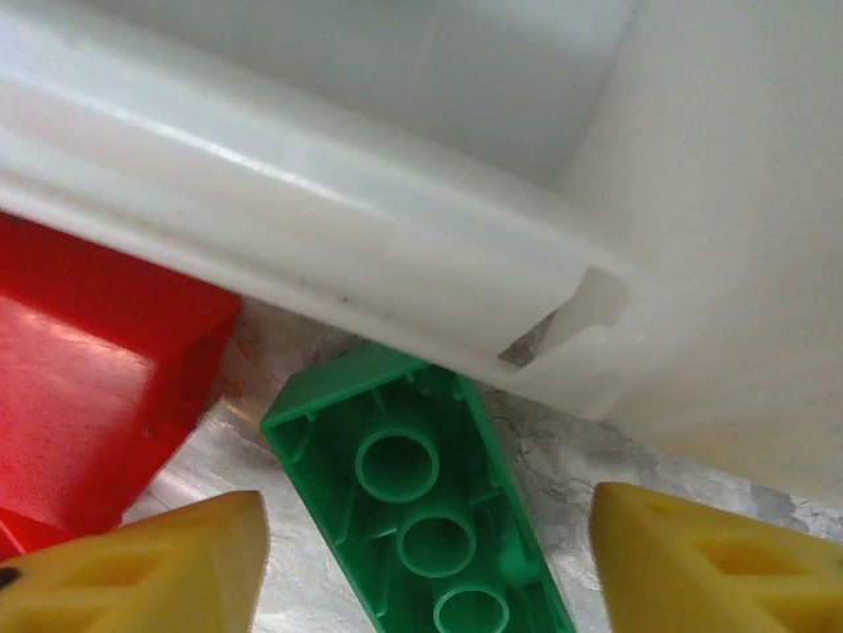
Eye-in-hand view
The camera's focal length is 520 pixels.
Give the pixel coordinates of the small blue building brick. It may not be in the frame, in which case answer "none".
none
Is there an upturned green brick in view? (Y/N)
Y.
